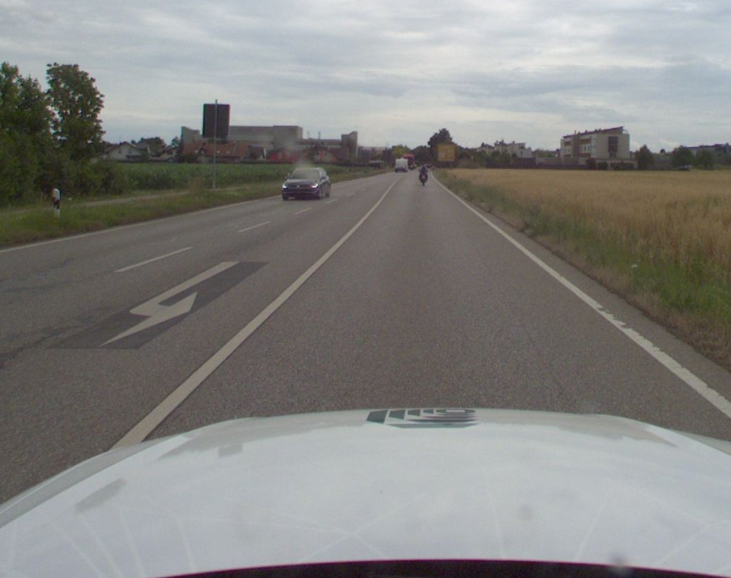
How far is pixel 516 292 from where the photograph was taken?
8177 millimetres

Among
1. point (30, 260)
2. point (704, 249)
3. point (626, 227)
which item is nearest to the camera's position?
point (704, 249)

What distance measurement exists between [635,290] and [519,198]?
61.3 ft

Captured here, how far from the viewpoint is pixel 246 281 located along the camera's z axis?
367 inches

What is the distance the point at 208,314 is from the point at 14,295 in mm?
3051

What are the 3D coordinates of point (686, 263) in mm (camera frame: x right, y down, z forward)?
(4358, -329, 8760)

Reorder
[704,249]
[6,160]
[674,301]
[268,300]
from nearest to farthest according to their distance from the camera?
[674,301] < [268,300] < [704,249] < [6,160]

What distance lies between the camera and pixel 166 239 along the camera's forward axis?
14.9 m

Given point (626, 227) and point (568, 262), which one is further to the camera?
point (626, 227)

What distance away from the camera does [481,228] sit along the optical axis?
1687 centimetres

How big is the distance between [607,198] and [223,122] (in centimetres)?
1940

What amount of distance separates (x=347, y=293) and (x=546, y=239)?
642 cm

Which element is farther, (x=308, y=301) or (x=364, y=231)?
(x=364, y=231)

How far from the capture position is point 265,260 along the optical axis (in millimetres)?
11312

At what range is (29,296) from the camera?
8449 millimetres

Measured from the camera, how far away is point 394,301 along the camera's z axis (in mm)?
7729

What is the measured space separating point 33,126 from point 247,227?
17.1 m

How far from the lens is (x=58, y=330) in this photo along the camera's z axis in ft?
21.8

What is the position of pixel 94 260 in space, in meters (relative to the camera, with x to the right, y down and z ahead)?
(-4.50, -0.52, 11.62)

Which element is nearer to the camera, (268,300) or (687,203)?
(268,300)

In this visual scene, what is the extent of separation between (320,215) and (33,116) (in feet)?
52.0

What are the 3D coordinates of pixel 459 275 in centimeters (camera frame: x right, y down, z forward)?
(137, -21, 953)

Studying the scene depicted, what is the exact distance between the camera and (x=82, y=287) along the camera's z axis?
901 centimetres
